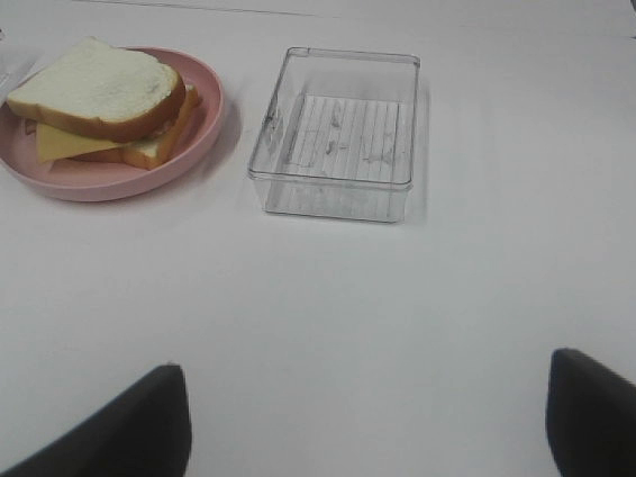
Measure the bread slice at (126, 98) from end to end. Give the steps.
Actual size ≈ 13.1 cm
Edge pixels: (38, 72), (177, 113)
Size in the image = √((177 - 38)² + (113 - 72)²) = 145 px
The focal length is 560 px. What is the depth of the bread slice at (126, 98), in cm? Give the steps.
Distance from the camera = focal length × actual size / size in the image = 560 × 13.1 / 145 = 50.6 cm
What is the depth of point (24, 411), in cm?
36.9
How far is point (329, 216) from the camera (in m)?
0.481
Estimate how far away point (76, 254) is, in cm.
45.3
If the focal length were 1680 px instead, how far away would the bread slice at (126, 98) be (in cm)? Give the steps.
Distance from the camera = focal length × actual size / size in the image = 1680 × 13.1 / 145 = 151.8 cm
